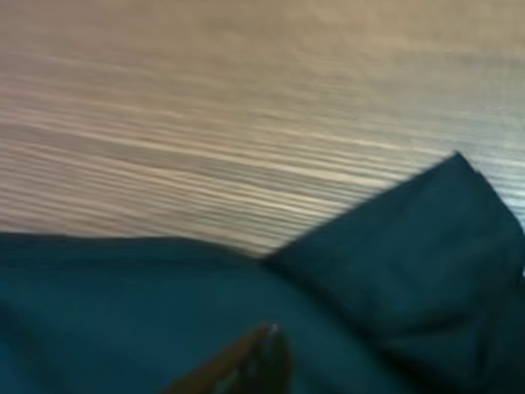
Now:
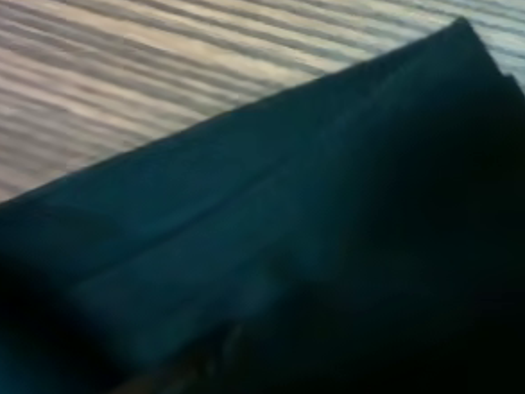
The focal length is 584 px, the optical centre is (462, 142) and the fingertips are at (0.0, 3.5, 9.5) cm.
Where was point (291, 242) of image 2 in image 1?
[393, 254]
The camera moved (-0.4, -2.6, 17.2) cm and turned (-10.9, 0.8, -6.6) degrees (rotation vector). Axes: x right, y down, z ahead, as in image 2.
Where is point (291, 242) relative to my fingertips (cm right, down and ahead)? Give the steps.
Same point in image 1: (393, 254)
Lens distortion: small
Corrected for the turn = (393, 254) rotated by (10.9, -0.8, 6.6) degrees = (380, 133)
Disparity in y = 133 − 242 = -109 px
Pixels from centre = 133 − 142 = -9 px
Depth = (focal length × move down − pixels from centre × move ahead) ÷ disparity = (584 × (-2.6) − (-9) × 17.2) ÷ (-109) = (-1518.4 − (-154.8)) ÷ (-109) = -1363.6 ÷ (-109) = 12.5 cm
Right of the camera = (x − centre x) × depth ÷ focal length = (291 − 462) × 12.5 ÷ 584 = -3.7 cm
Down from the camera = (y − centre y) × depth ÷ focal length = (242 − 142) × 12.5 ÷ 584 = 2.1 cm
Offset = (right, down, depth) − fingertips = (-3.7, 2.1, 12.5) − (0.0, 3.5, 9.5) = (-3.7, -1.4, 3.0) cm
Between the fingers? no
